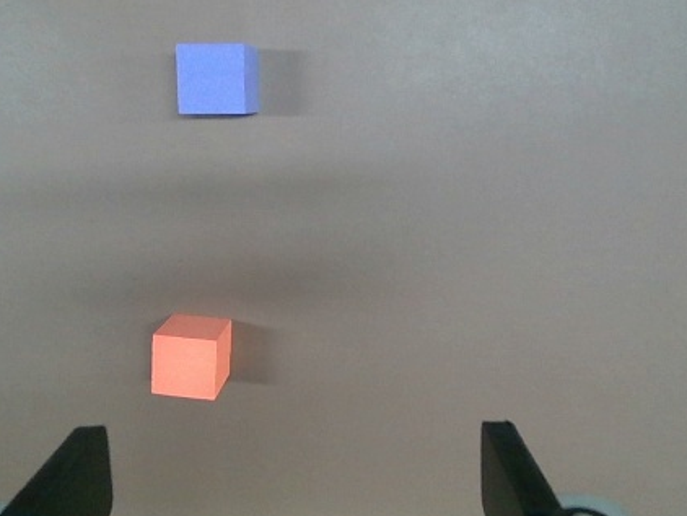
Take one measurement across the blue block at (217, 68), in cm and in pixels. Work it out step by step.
Physical size: about 5.9 cm
Endpoints: (217, 44), (217, 114)
Size in pixels = 114 - 44 = 70 px
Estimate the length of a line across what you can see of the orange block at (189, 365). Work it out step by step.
Physical size: about 7.7 cm
Endpoints: (186, 396), (194, 316)
Size in pixels = sqrt((194 - 186)^2 + (396 - 316)^2) = 80 px
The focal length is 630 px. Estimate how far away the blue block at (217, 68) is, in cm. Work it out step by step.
Depth = focal length * physical size / size in pixels = 630 * 5.9 / 70 = 53.1 cm
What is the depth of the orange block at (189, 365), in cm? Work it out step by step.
Depth = focal length * physical size / size in pixels = 630 * 7.7 / 80 = 60.6 cm
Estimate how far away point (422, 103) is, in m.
0.589
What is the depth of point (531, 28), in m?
0.569
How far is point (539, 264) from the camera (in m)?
0.608
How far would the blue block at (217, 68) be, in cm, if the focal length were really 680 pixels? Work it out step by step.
Depth = focal length * physical size / size in pixels = 680 * 5.9 / 70 = 57.3 cm
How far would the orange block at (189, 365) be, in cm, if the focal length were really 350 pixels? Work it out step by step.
Depth = focal length * physical size / size in pixels = 350 * 7.7 / 80 = 33.7 cm
